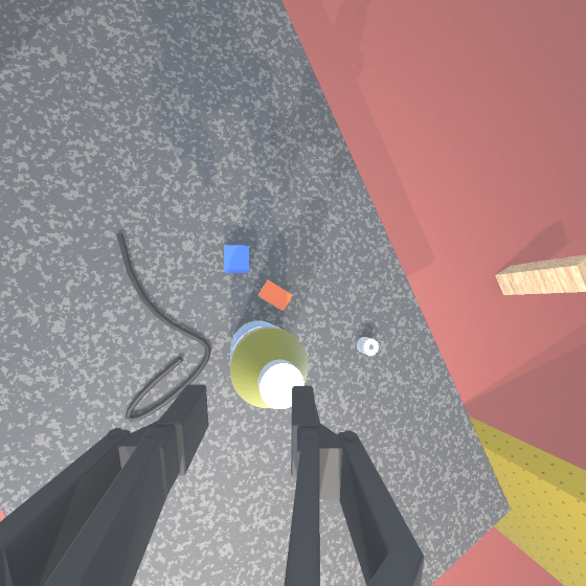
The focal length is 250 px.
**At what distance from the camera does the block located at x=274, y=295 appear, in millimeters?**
326 mm

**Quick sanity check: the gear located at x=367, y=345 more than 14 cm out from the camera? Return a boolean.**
true

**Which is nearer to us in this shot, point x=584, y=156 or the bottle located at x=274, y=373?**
the bottle located at x=274, y=373

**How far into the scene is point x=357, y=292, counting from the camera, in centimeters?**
37 cm

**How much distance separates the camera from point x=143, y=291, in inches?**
12 in

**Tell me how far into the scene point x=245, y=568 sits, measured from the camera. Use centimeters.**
31 cm

